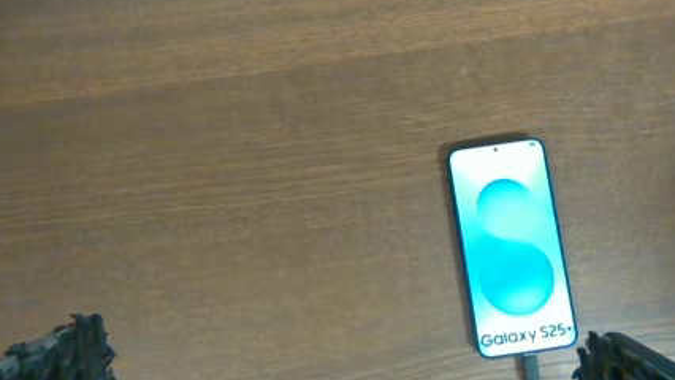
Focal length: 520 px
the phone - width (cm)	8
the phone longest visible dimension (cm)	16
measured depth of the phone (cm)	39
